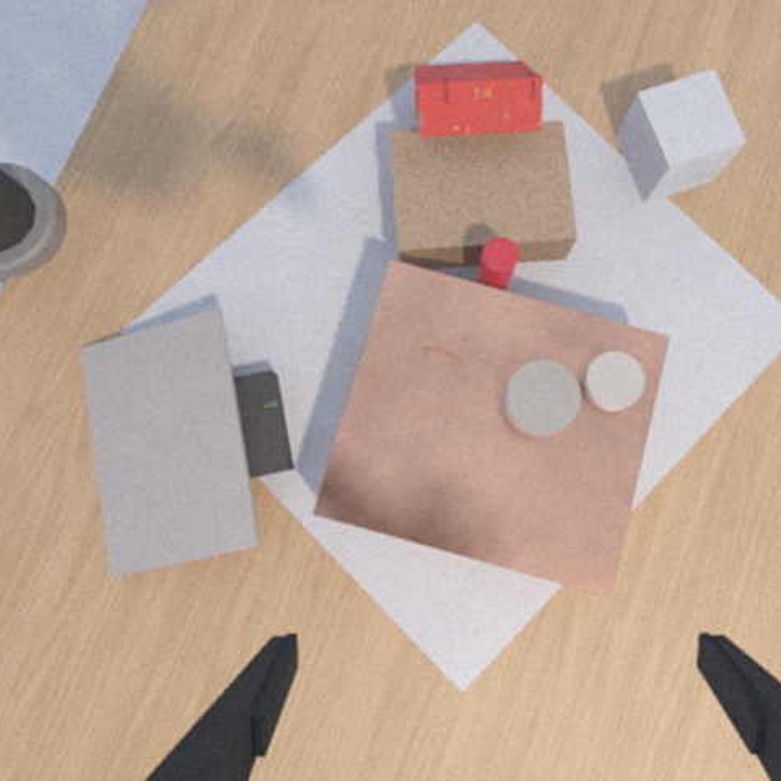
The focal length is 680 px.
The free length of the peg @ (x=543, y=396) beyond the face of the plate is 22 millimeters.
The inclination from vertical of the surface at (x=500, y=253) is 90 deg.
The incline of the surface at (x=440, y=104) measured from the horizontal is 42 deg.
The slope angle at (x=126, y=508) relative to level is 16 deg.
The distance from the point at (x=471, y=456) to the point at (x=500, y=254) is 141 millimeters.
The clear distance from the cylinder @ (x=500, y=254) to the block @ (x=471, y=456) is 6 millimeters.
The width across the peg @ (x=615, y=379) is 40 millimeters.
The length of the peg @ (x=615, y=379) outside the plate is 11 millimeters.
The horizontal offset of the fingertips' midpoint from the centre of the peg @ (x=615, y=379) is 158 millimeters.
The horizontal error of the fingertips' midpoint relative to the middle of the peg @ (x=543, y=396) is 115 millimeters.
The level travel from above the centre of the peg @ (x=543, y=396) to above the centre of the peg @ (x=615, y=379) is 53 millimeters.
